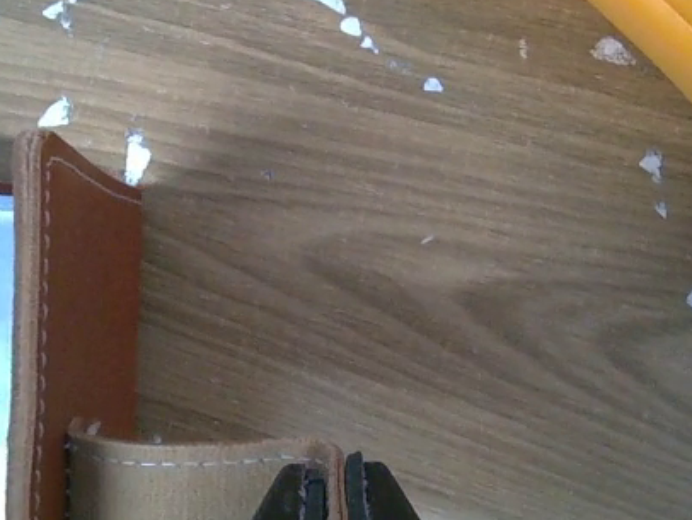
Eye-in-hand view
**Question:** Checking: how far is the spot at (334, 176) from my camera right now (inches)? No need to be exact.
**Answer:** I'd estimate 6 inches.

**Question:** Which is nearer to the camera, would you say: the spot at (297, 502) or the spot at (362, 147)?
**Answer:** It's the spot at (297, 502).

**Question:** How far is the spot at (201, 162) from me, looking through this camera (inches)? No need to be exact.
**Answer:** Roughly 6 inches.

